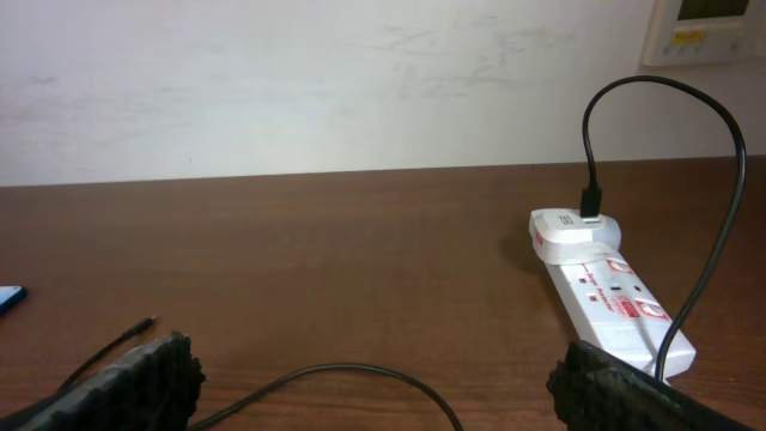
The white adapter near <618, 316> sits 27.2 cm from the gripper's fingertips.
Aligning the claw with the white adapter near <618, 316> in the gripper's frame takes 18.0 cm to the right and 12.1 cm down.
